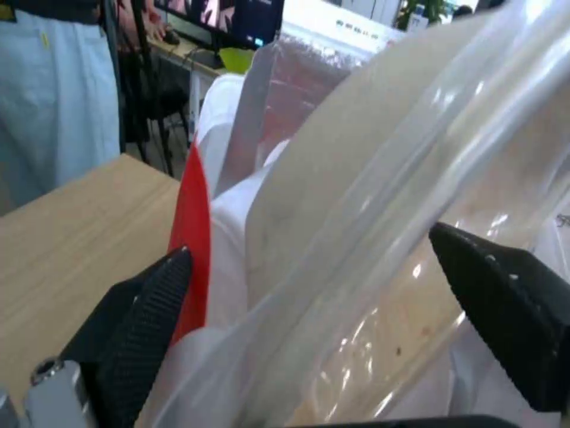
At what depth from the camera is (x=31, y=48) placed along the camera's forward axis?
25.50 inches

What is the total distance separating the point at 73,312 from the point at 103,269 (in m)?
0.065

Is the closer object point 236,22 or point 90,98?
point 90,98

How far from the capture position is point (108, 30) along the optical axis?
0.786 meters

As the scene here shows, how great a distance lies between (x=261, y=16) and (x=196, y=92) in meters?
0.376

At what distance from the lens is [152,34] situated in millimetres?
1302

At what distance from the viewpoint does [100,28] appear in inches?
29.74

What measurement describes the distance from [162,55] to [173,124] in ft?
2.548

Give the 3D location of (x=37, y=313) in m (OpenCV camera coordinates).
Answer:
(-0.320, 0.096, 0.368)

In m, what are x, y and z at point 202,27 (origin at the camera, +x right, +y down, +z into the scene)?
(-0.351, -0.601, 1.225)

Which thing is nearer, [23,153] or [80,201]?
[80,201]

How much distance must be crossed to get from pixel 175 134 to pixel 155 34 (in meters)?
0.715

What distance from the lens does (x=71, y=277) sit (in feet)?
1.352

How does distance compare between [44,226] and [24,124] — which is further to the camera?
[24,124]

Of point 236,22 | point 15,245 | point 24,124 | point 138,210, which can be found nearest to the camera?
point 15,245

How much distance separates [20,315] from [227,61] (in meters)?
1.024

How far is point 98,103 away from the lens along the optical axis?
0.760 metres

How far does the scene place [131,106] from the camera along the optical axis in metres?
1.338

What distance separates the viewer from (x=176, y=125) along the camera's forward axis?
6.571 feet

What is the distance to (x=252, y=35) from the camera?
1.163 m

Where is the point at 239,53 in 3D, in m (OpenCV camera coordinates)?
(-0.187, -0.504, 1.201)

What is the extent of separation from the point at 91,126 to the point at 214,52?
2.237ft

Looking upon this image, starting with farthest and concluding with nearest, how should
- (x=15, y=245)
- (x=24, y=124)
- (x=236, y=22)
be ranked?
(x=236, y=22) → (x=24, y=124) → (x=15, y=245)
